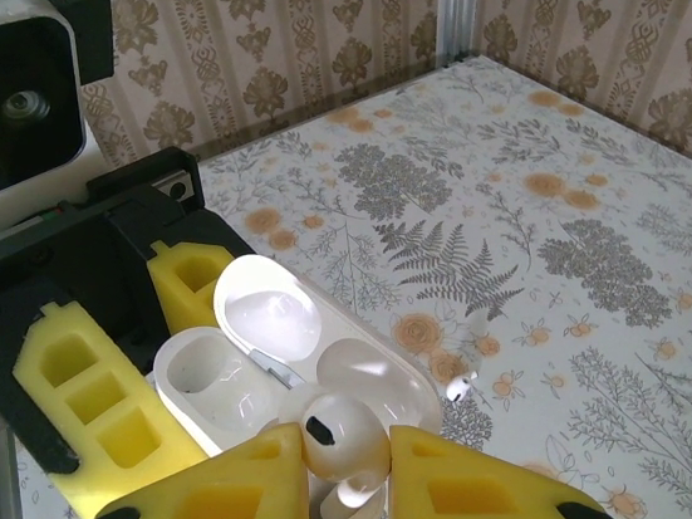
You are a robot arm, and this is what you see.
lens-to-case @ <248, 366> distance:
4.5 in
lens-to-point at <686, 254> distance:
17.6 in
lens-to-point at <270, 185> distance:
22.6 in
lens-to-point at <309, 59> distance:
27.5 in
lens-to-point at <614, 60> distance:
23.3 in
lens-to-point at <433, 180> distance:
21.8 in
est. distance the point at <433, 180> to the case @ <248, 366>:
18.5 in
